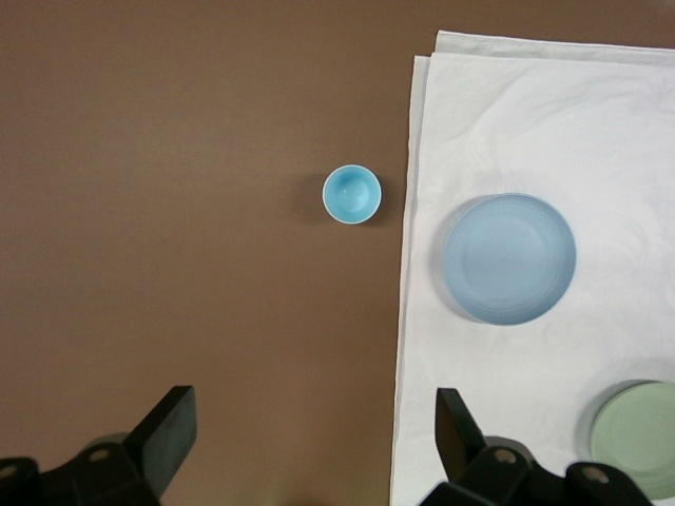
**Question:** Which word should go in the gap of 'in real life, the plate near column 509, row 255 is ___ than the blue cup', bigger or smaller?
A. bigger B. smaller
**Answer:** A

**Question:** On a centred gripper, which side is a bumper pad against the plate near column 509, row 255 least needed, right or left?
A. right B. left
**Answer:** B

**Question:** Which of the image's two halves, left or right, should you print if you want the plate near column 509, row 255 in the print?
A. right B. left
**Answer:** A

